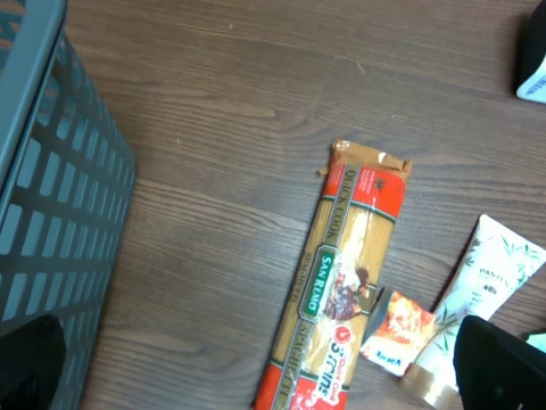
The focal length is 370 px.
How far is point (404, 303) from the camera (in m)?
0.38
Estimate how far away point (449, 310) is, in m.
0.38
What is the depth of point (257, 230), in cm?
42.0
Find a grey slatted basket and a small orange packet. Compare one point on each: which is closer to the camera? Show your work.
Grey slatted basket: at (10, 158), depth: about 15.9 cm
Small orange packet: at (403, 324), depth: about 37.2 cm
Compare the depths: 15.9 < 37.2
Closer to the camera: grey slatted basket
